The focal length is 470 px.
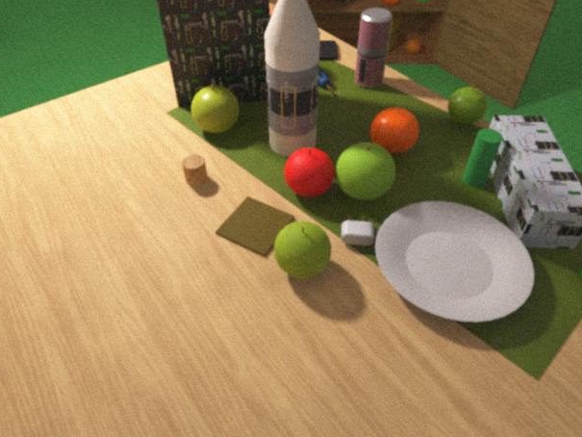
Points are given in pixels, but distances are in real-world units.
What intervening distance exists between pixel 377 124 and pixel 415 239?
194 millimetres

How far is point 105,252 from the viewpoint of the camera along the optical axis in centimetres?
61.4

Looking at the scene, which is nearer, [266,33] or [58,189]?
[266,33]

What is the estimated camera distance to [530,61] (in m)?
1.781

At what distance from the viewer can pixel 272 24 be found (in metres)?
0.608

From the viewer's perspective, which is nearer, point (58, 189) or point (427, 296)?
point (427, 296)

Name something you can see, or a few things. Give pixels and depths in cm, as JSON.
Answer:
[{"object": "tile", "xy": [255, 225], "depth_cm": 63.9}, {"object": "plate", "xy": [454, 261], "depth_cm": 59.7}, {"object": "cylinder", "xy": [194, 170], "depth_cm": 67.6}]

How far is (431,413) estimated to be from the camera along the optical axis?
47.8 centimetres

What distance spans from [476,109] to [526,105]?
1.412 meters

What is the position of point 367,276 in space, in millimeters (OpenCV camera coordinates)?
(94, 71, 588)

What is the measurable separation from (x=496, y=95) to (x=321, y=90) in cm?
138.8

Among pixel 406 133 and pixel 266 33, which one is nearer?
pixel 266 33

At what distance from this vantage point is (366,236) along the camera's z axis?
0.606 m

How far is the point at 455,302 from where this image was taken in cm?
55.3

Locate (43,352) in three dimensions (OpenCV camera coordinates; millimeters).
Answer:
(-274, 149, 518)

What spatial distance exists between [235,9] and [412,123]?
12.91 inches

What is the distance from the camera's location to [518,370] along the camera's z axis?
508 millimetres

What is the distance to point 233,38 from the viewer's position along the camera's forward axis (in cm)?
75.6
